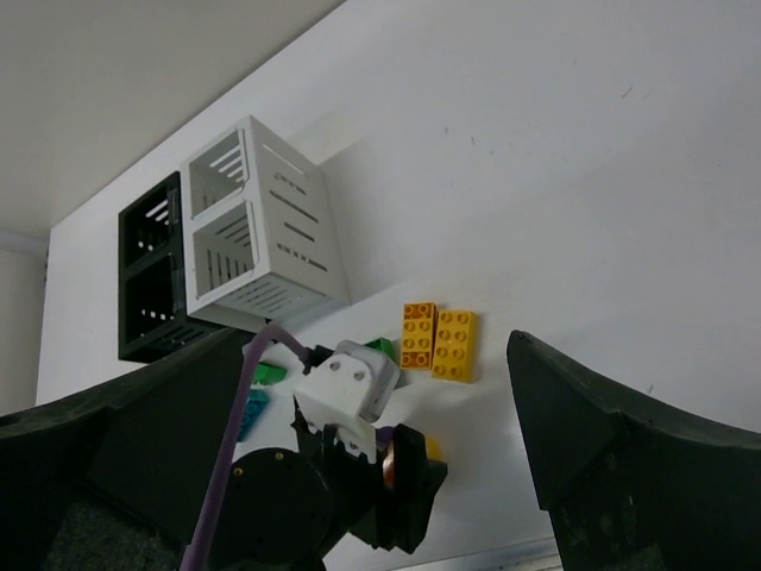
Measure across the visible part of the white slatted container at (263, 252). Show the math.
Real size ≈ 16.6 cm
Edges: (183, 236), (331, 209)
Size in pixels = √((331 - 183)² + (236 - 209)²) = 150 px
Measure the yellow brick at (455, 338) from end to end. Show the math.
Real size ≈ 6.1 cm
Edges: (451, 379), (459, 311)
Size in pixels = √((459 - 451)² + (379 - 311)²) = 68 px
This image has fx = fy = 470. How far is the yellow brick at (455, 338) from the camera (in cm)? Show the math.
Depth = focal length · real size / size in pixels = 470 · 6.1 / 68 = 42.2 cm
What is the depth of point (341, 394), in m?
0.28
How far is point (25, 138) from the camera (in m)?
0.73
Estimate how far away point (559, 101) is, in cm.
45.3
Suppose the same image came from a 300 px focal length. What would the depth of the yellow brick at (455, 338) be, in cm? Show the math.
Depth = focal length · real size / size in pixels = 300 · 6.1 / 68 = 26.9 cm
